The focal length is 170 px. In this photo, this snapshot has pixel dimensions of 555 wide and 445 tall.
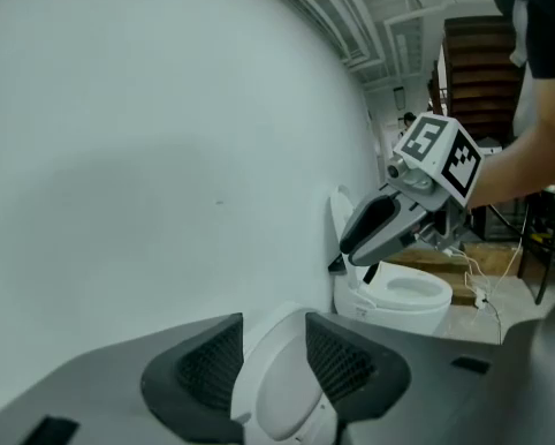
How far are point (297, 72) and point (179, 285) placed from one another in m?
1.102

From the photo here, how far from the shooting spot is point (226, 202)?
1.489ft

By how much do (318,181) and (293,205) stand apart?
10.58 inches

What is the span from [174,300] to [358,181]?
1.562 metres

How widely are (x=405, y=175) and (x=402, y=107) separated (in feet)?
11.018

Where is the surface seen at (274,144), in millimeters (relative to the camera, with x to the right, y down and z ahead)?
(-10, -288, 611)

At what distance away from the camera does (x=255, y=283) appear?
20.53 inches

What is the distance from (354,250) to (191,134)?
434 millimetres

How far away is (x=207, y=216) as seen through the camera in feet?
1.353

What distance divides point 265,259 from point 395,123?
337.4 centimetres

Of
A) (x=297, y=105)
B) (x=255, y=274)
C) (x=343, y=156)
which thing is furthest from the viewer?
(x=343, y=156)

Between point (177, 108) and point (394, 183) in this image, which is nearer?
point (394, 183)

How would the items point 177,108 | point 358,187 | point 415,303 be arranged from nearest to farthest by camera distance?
1. point 177,108
2. point 415,303
3. point 358,187

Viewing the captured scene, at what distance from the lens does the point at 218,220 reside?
1.424 ft

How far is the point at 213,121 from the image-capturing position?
0.423 m

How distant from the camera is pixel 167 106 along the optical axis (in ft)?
1.068

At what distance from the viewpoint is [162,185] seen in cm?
33.0

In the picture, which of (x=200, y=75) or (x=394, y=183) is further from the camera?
(x=200, y=75)

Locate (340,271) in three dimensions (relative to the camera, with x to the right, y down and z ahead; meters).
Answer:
(0.348, 0.271, 0.913)

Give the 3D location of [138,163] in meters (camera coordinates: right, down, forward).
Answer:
(-0.283, -0.123, 0.289)

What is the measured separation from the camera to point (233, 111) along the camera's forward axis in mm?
472

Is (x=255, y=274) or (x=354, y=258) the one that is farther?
(x=255, y=274)

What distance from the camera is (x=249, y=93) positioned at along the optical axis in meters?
0.519
